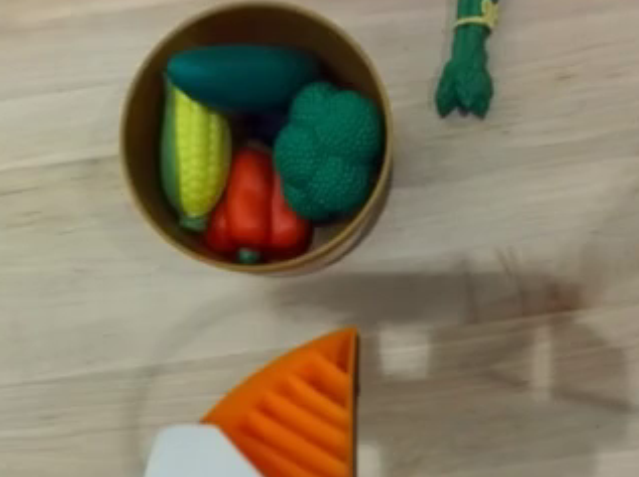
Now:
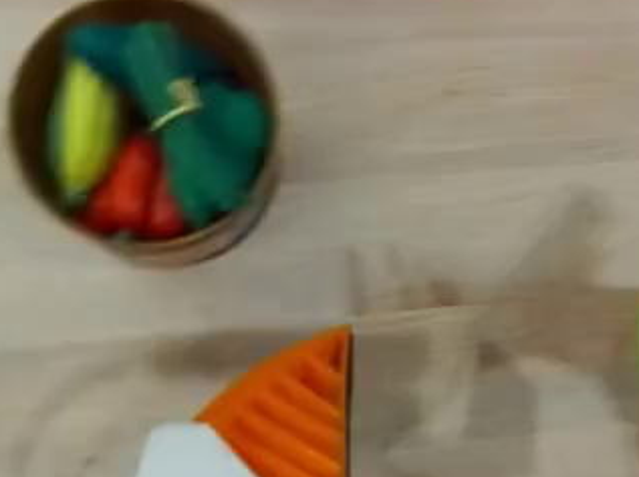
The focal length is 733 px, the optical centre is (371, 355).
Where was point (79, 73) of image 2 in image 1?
[183, 99]
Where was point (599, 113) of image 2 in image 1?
out of view
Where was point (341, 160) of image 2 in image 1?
[450, 159]
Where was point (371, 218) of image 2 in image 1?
[484, 219]
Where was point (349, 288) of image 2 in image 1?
[462, 295]
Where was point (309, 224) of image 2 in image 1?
[418, 230]
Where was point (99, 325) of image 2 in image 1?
[214, 342]
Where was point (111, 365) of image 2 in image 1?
[226, 382]
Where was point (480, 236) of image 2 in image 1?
[603, 233]
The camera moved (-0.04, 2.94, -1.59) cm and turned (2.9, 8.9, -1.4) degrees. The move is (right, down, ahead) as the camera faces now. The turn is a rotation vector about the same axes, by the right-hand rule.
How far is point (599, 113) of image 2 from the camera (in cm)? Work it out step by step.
Match in image 1: out of view, so can't triangulate
Estimated depth ≈ 49.4 cm
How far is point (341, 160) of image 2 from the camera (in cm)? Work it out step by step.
Match in image 1: (450, 159)
Lens distortion: small
With the camera's turn undone = (450, 159) rotated by (-2.9, -8.9, 1.4) degrees = (340, 200)
Parallax in y = 200 - 160 = 40 px
Pixels from centre = 200 - 355 = -155 px
Depth = (focal length * move down - pixels from centre * move ahead) / parallax = (733 * 2.94 - (-155) * (-1.59)) / 40 = (2155.02 - 246.45) / 40 = 1908.57 / 40 = 47.7 cm
